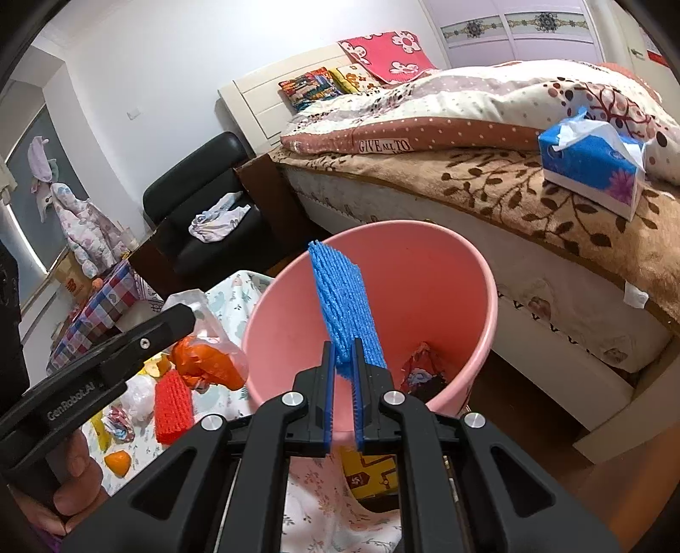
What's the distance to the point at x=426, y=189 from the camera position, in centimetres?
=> Approximately 40.8 centimetres.
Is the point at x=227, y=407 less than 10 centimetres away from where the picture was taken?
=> No
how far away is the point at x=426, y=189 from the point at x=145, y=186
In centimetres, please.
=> 194.7 centimetres or so.
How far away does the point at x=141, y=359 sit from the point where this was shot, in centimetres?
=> Around 9.7 centimetres.
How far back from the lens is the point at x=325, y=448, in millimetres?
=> It's roughly 65 millimetres from the lens.
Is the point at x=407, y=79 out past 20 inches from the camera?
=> Yes
